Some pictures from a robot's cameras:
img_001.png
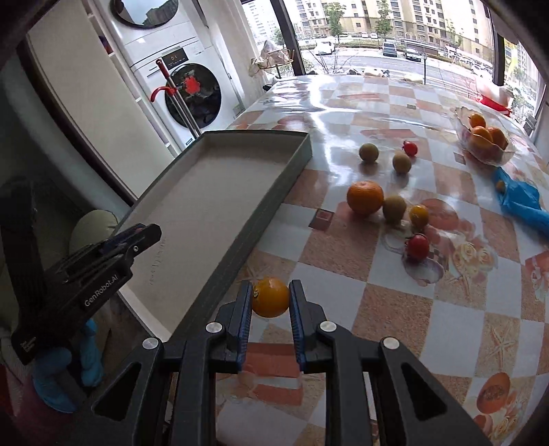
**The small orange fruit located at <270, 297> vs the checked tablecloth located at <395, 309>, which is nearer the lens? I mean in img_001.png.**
the small orange fruit

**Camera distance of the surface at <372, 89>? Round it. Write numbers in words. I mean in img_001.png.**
thirty-seven centimetres

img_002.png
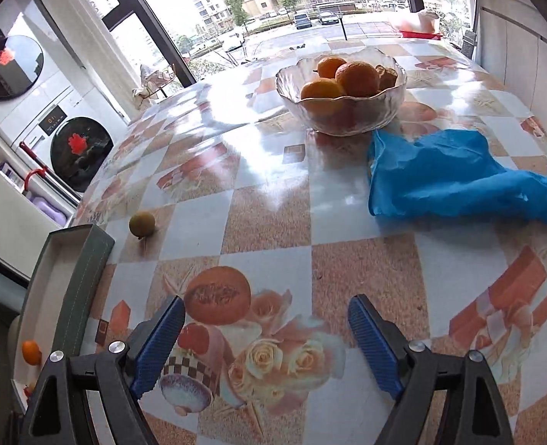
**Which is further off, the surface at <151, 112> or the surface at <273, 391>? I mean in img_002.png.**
the surface at <151, 112>

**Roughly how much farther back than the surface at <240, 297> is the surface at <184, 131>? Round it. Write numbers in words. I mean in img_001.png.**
one hundred seven centimetres

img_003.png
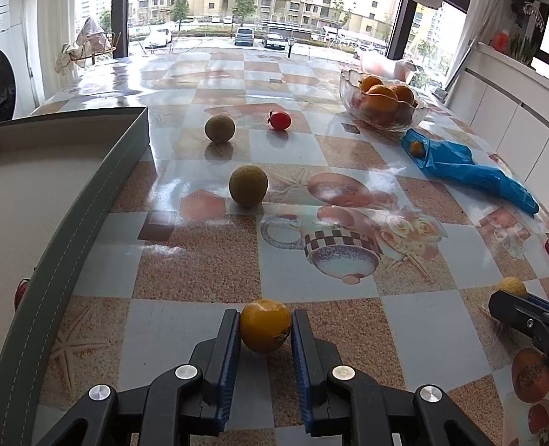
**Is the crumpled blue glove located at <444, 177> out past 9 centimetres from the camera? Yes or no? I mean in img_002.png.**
yes

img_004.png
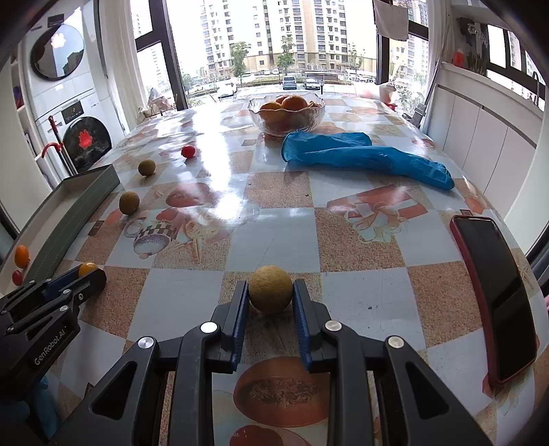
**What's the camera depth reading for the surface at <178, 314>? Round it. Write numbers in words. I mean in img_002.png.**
ten centimetres

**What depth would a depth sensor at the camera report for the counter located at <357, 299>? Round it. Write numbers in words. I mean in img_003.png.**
fifteen centimetres

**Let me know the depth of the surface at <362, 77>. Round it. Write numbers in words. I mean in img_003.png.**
thirty-seven centimetres

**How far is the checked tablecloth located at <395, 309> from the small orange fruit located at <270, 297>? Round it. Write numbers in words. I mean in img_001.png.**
eleven centimetres

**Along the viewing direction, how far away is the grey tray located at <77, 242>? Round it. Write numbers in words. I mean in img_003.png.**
thirteen centimetres

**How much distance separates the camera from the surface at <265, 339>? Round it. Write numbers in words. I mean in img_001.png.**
sixteen centimetres

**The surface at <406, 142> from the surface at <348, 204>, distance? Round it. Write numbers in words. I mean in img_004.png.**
twenty-two centimetres

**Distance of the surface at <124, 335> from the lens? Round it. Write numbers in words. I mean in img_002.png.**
fifteen centimetres

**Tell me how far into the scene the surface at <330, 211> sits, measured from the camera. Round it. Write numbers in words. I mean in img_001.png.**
twenty-two centimetres

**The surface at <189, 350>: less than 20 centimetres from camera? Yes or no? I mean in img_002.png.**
yes

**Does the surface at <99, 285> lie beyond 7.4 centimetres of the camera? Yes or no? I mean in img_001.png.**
yes

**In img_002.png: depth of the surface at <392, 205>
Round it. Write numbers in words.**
thirteen centimetres

